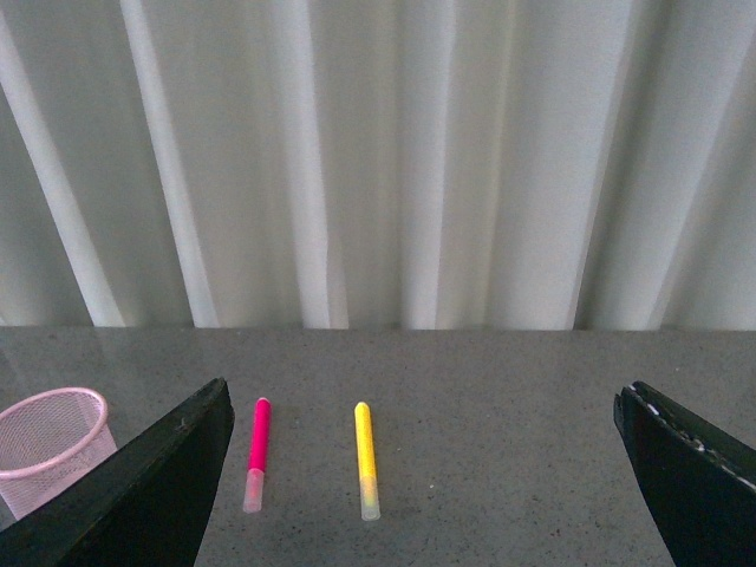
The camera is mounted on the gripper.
If the image were flipped left-to-right, on which side of the cup at <53, 443> would the pink marker at <255, 455> be, right or left?
=> left
If the cup at <53, 443> slides left in the image, does the sideways gap between it and the pink marker at <255, 455> get smaller?
=> no
